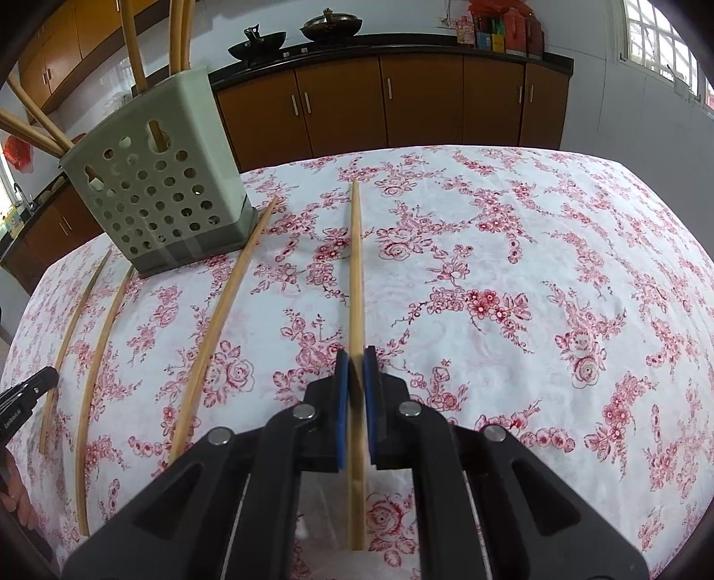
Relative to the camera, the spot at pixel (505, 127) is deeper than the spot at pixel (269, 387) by 41 in.
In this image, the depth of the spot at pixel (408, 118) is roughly 45 in.
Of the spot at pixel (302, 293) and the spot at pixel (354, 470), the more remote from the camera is the spot at pixel (302, 293).
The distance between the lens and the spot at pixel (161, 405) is 5 in.
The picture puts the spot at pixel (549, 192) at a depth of 9 in.
